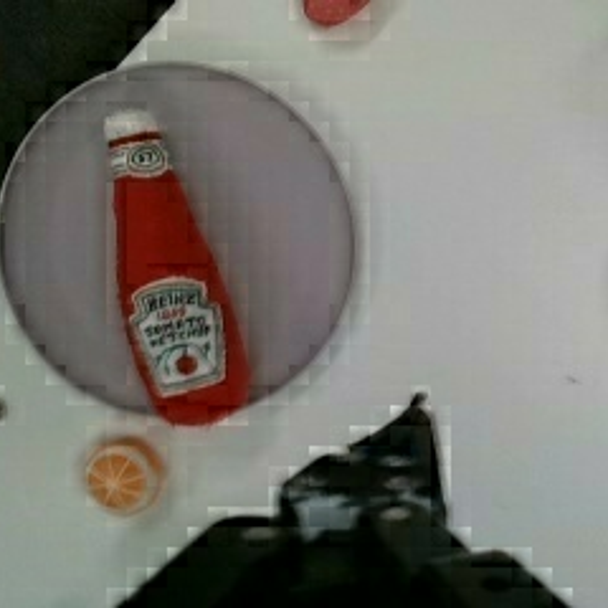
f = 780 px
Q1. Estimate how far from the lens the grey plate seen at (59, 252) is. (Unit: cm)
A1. The grey plate seen at (59, 252) appears at a camera distance of 55.3 centimetres.

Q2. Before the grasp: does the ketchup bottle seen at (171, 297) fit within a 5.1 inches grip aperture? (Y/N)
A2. Y

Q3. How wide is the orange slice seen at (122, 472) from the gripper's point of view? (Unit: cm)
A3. A grasp on the orange slice seen at (122, 472) requires a jaw opening of about 5.2 centimetres.

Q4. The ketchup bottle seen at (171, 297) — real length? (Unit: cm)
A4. Physically, the ketchup bottle seen at (171, 297) is about 22.2 centimetres in length.

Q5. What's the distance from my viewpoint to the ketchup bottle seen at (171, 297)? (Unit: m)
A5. The ketchup bottle seen at (171, 297) appears at a camera distance of 0.511 metres.

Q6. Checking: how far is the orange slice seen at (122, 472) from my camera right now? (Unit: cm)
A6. Looking through the camera, the orange slice seen at (122, 472) is about 55.5 centimetres away.

